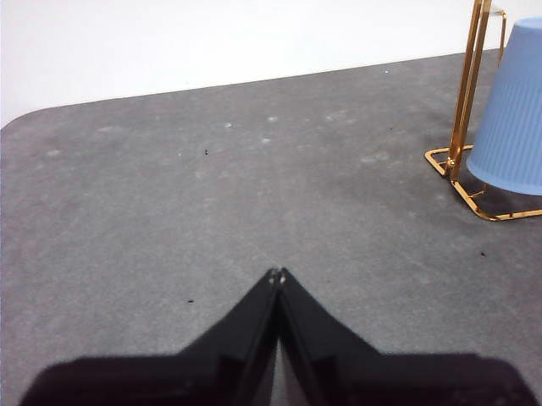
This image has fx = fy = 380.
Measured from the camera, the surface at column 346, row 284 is 278 mm away.
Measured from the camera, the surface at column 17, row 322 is 278 mm away.
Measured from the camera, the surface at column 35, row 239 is 361 mm away.
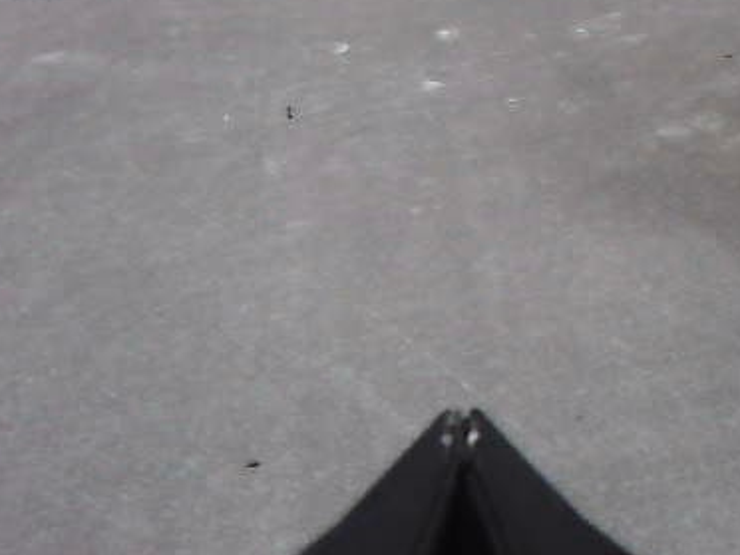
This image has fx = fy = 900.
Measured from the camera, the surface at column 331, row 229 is 382 mm away.
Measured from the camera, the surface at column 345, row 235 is 376 mm away.
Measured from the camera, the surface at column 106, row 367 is 333 mm away.
